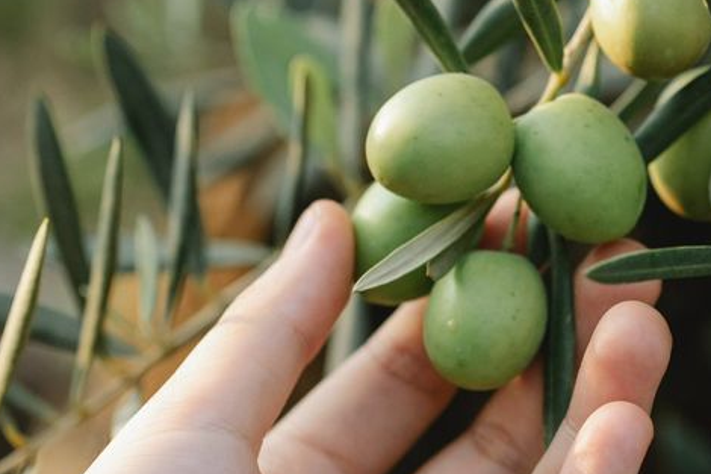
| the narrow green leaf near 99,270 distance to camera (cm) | 38.5 |
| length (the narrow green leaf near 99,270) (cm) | 5.4 |
